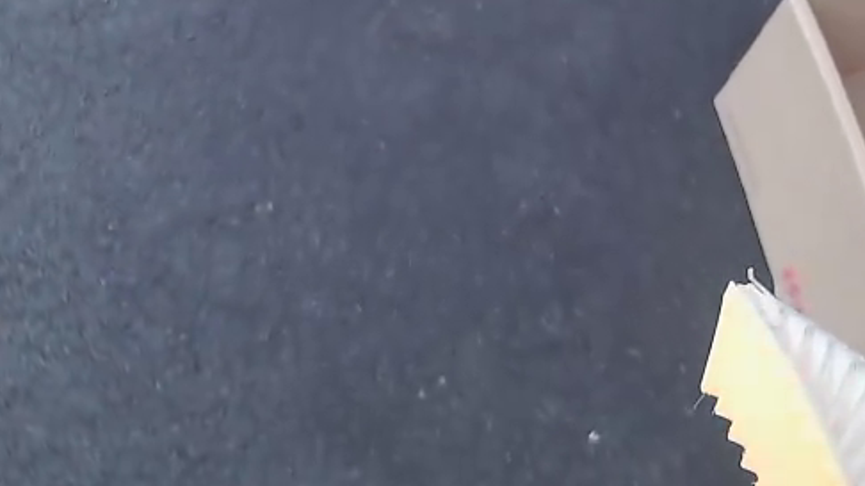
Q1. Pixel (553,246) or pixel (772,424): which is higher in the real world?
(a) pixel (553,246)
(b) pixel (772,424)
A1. b

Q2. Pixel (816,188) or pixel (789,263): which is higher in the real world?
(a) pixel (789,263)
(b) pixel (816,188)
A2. b

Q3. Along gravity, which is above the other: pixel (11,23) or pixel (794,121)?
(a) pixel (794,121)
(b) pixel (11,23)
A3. a

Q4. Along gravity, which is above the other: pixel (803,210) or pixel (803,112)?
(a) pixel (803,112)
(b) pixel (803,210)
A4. a

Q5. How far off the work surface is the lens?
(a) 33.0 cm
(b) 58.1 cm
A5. a

